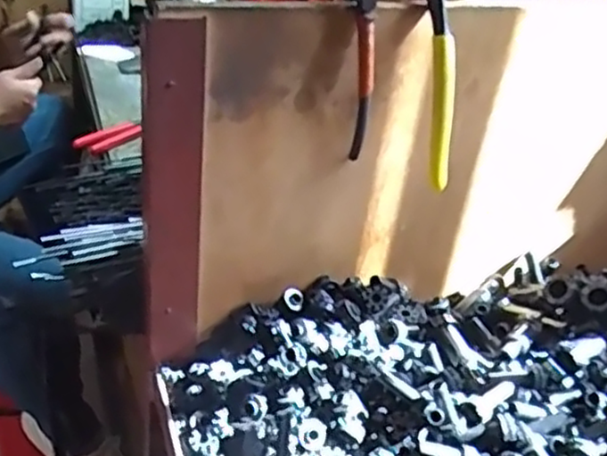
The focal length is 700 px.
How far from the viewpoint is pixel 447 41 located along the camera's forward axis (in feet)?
1.60

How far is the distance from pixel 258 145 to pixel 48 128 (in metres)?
1.09

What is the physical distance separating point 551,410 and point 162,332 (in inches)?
11.35

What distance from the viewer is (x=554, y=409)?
0.51m

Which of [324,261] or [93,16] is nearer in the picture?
[324,261]

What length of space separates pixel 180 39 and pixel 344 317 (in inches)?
9.42

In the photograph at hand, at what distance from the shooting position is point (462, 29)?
516 millimetres

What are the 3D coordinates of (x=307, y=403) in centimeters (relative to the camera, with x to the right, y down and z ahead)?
(0.2, 12.3, 49.2)

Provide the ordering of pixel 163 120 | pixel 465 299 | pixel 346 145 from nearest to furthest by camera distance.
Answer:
1. pixel 163 120
2. pixel 346 145
3. pixel 465 299

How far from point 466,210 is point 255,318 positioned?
0.20 meters

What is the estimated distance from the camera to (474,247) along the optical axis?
24.48 inches

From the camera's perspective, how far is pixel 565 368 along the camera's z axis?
0.55 meters

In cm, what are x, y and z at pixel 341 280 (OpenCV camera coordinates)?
(3.0, 4.3, 57.9)

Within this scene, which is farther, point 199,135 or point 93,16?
point 93,16

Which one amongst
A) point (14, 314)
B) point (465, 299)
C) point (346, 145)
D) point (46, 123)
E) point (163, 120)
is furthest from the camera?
point (46, 123)

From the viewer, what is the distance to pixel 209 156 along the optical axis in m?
0.48

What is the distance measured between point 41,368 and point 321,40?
650mm

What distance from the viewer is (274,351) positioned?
0.52 meters

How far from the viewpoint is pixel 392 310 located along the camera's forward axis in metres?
0.56

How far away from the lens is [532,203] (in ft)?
2.03

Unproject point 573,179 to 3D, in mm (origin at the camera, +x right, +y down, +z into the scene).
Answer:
(226, -40, 622)

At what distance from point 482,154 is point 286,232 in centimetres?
16.9

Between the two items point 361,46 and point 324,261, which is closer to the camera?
point 361,46
